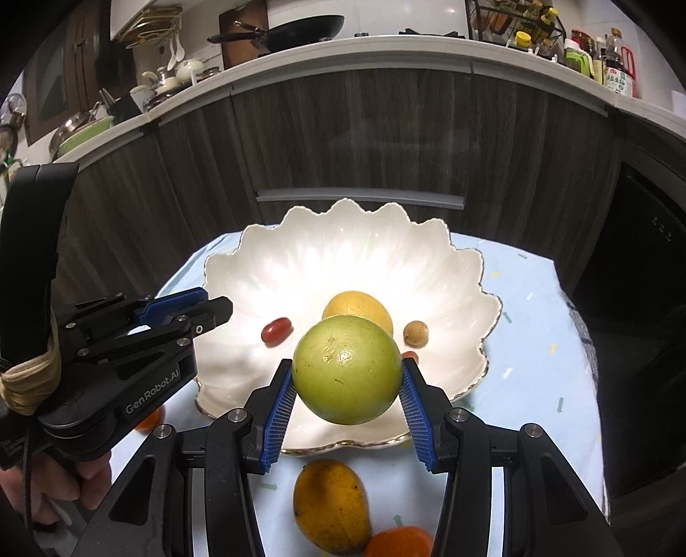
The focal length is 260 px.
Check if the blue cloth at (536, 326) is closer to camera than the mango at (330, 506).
Nope.
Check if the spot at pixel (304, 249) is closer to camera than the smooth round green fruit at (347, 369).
Nope.
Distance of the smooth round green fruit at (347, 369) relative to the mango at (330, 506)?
0.110 metres.
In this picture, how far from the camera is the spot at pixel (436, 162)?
0.527 metres.
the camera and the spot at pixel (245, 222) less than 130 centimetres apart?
Yep.
